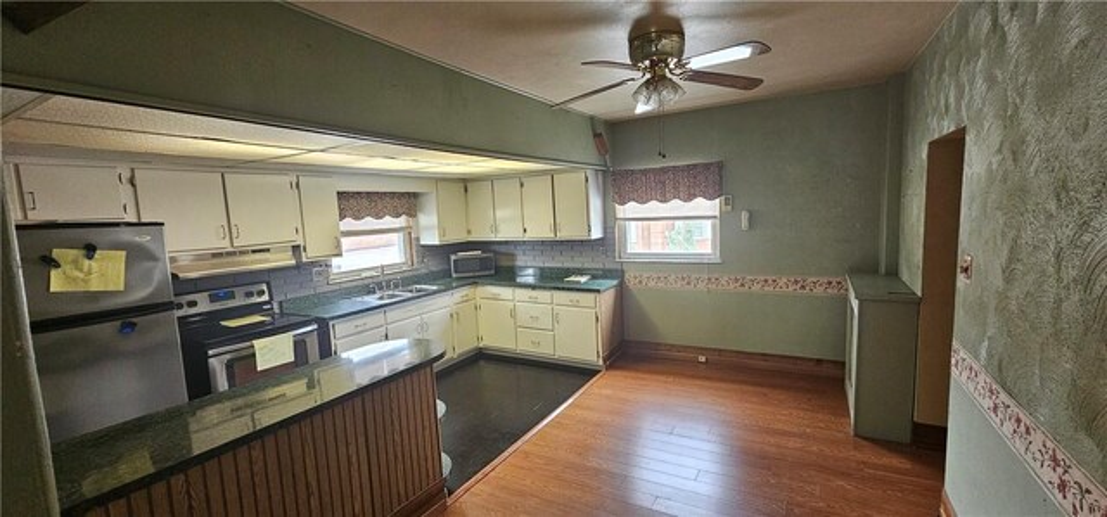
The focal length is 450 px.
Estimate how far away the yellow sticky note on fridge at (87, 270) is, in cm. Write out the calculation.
Opposite edges: (49, 270), (126, 270)
True size ≈ 36.0 cm
Size in pixels = 126 - 49 = 77 px
Depth = focal length · true size / size in pixels = 450 · 36.0 / 77 = 210.4 cm
